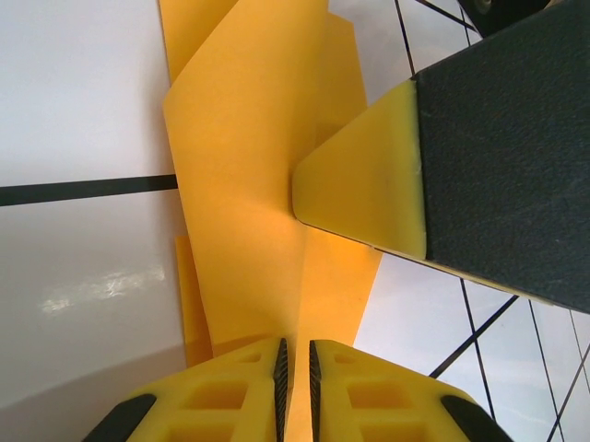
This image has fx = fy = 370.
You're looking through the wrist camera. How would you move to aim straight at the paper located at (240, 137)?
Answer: Left by 0.017 m and up by 0.047 m
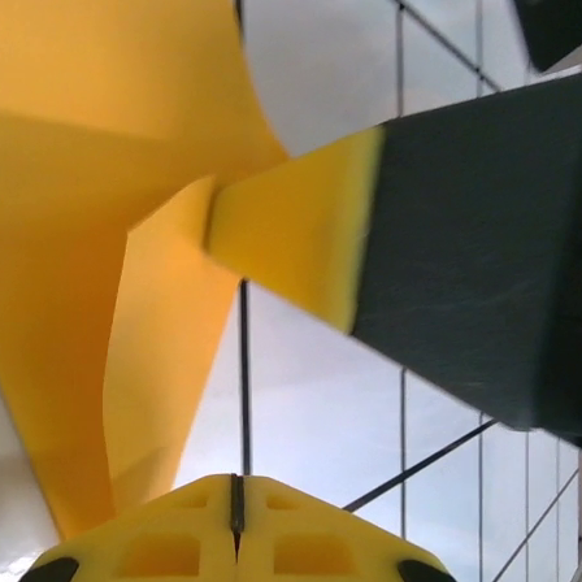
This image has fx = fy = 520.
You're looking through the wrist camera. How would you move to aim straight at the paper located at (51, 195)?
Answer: Left by 0.037 m and up by 0.048 m
